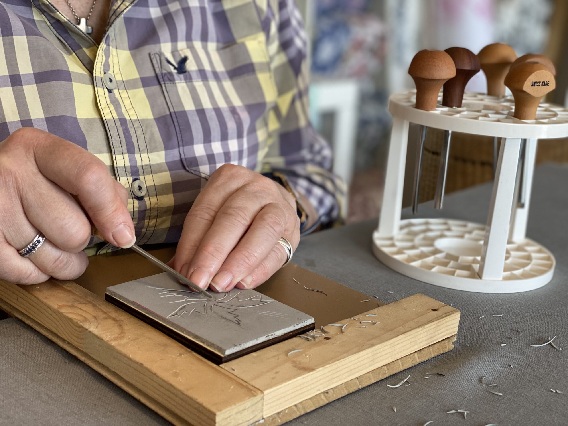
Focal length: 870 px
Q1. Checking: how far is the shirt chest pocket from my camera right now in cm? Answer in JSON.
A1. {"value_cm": 74.1}

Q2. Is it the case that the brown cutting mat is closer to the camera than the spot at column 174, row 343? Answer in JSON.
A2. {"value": false}

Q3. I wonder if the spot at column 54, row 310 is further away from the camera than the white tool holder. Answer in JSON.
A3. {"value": false}

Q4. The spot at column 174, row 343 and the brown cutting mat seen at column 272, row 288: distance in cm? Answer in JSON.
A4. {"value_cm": 10.7}

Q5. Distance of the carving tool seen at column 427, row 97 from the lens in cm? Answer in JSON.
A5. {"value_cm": 63.6}

